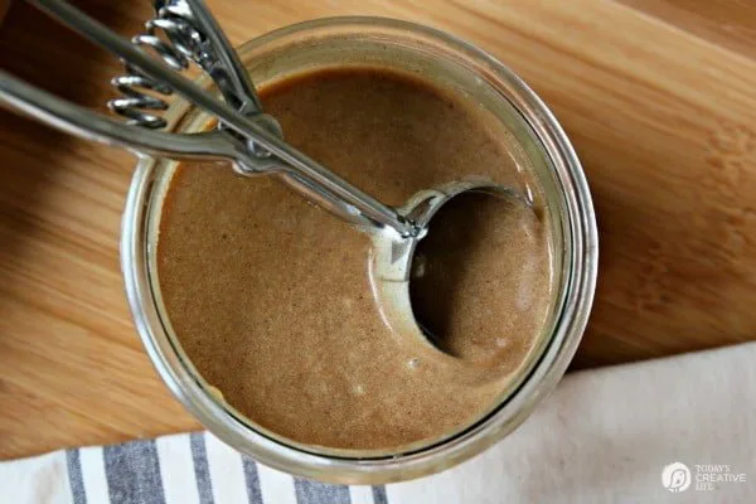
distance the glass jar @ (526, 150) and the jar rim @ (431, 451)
About 2.6 inches

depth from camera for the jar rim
About 11.4 inches

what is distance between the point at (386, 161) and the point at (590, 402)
About 2.9 inches

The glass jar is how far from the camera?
About 12.0 inches

